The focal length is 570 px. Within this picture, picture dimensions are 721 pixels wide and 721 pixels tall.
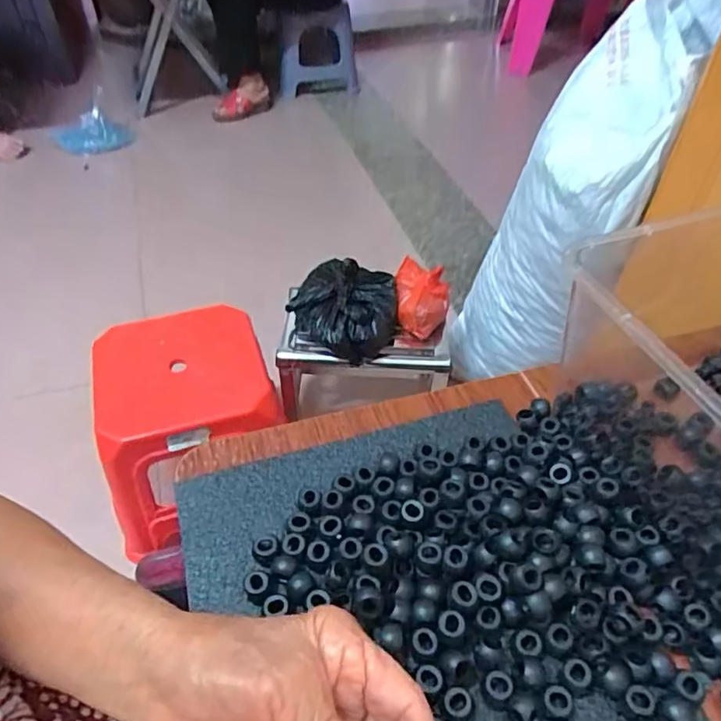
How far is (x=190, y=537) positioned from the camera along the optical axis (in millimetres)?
362

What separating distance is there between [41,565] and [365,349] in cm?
67.4

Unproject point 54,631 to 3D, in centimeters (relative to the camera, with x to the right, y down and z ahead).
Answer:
(-14.5, 12.8, 26.4)

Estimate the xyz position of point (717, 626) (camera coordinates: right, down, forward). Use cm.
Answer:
(20.3, 15.2, 32.2)

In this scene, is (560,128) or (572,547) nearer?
(572,547)

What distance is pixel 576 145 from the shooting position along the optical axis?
31.18 inches

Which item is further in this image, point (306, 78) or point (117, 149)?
point (306, 78)

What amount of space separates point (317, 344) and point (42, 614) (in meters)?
0.733

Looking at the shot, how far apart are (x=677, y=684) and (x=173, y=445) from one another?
64.3 cm

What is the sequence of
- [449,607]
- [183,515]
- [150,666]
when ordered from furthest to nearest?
[183,515]
[449,607]
[150,666]

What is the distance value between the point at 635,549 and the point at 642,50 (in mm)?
803

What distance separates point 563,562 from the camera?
330mm

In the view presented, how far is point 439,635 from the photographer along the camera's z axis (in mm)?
308

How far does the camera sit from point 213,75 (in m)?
2.127

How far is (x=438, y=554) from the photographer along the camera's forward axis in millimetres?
330

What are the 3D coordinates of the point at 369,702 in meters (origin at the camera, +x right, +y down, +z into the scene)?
(0.003, 0.138, 0.226)

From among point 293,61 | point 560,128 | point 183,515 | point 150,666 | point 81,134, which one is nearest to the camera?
point 150,666

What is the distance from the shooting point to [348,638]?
236 mm

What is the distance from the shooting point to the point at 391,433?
1.386 feet

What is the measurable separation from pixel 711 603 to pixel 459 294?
1.137 meters

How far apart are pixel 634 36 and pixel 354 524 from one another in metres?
0.857

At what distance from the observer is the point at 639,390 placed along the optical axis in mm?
461
